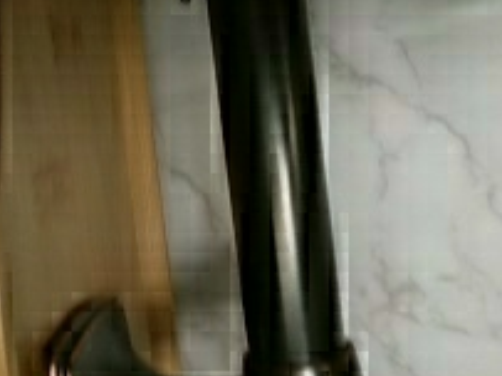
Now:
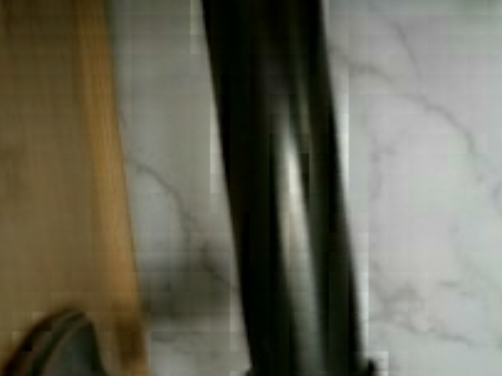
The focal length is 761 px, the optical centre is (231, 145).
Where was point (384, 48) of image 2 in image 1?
[389, 63]
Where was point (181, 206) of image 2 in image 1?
[205, 205]
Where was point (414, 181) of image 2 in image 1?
[416, 185]
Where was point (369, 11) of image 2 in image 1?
[375, 30]
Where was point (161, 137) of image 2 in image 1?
[187, 143]
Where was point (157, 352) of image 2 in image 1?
[187, 337]
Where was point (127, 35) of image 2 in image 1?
[157, 52]
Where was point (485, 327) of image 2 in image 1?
[481, 318]
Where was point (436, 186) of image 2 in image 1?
[436, 189]
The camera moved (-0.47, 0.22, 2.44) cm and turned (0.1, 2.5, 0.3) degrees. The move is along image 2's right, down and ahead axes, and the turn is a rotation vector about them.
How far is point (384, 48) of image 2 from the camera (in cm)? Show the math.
Same point in image 1: (389, 63)
Lens distortion: small
Corrected for the turn = (389, 63) rotated by (-0.1, -2.5, -0.3) degrees = (354, 64)
Parallax in x = 354 - 384 = -30 px
Pixels from centre = 354 - 231 = 123 px
Depth = (focal length * move right - pixels from centre * move ahead) / parallax = (761 * (-0.47) - 123 * 2.44) / (-30) = (-357.67 - 300.12) / (-30) = -657.79 / (-30) = 21.9 cm
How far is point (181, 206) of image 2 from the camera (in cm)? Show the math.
Same point in image 1: (205, 205)
Lens distortion: small
Corrected for the turn = (205, 205) rotated by (-0.1, -2.5, -0.3) degrees = (172, 207)
Parallax in x = 172 - 181 = -9 px, too small to triangulate
Estimated depth ~ 22.7 cm
